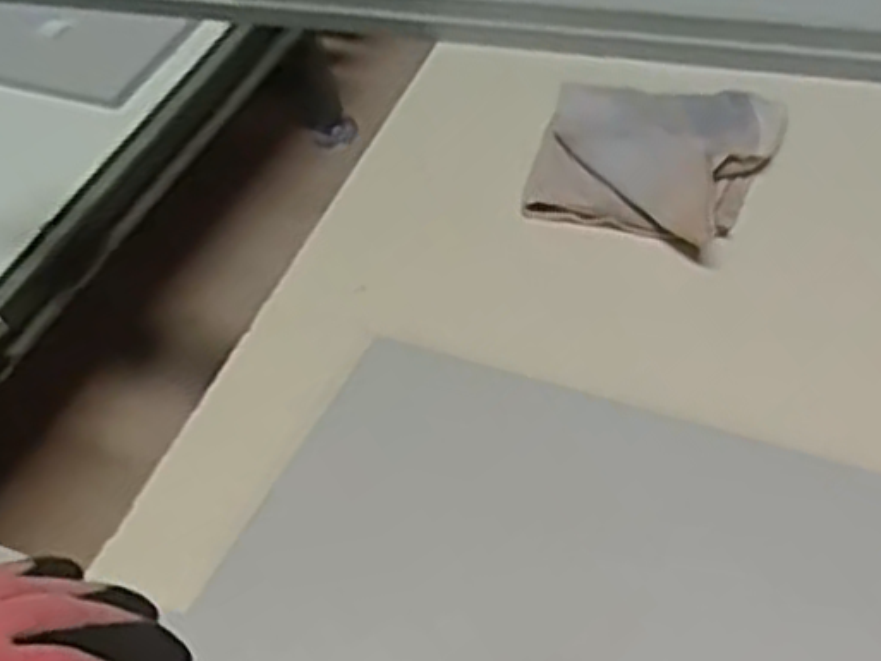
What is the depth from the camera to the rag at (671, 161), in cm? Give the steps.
Edges: (556, 101), (774, 160)
Actual size across the view ≈ 14.6 cm
Apparent size = √((774 − 556)² + (160 − 101)²) = 226 px
Focal length ≈ 1100 px
Distance from the camera = focal length × actual size / apparent size = 1100 × 14.6 / 226 = 71.1 cm
